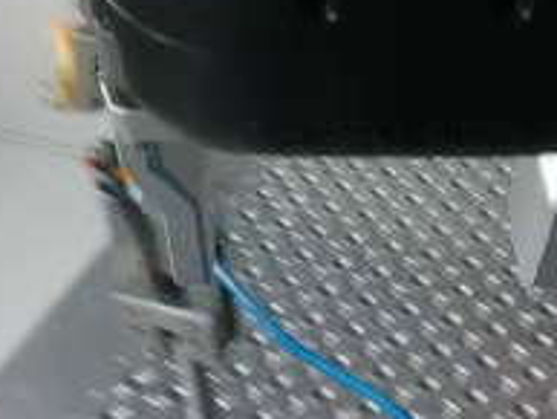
**Question:** Does the clipped post at column 163, row 304 lie farther from the camera than the spot at pixel column 284, row 39?
**Answer:** yes

**Question:** From where the camera stands, is the spot at pixel column 408, row 385 or the spot at pixel column 310, row 85 closer?
**Answer:** the spot at pixel column 310, row 85

**Question:** I'm wondering how far the clipped post at column 163, row 304 is from the spot at pixel column 408, row 385. Measure in cm.
**Answer:** 16.3 centimeters

